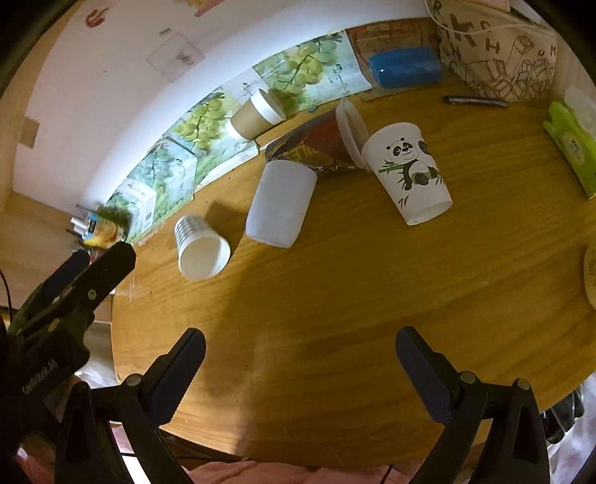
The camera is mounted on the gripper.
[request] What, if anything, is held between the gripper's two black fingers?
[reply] The gripper isn't holding anything.
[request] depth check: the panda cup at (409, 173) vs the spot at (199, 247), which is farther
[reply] the spot at (199, 247)
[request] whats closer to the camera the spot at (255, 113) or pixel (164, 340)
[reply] the spot at (255, 113)
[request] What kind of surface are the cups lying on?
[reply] A wooden tabletop
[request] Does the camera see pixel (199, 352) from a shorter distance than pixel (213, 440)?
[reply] yep
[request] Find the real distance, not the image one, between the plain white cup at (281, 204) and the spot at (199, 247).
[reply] ~12.6 cm
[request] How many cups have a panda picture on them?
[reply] Only one cup has a panda on it.
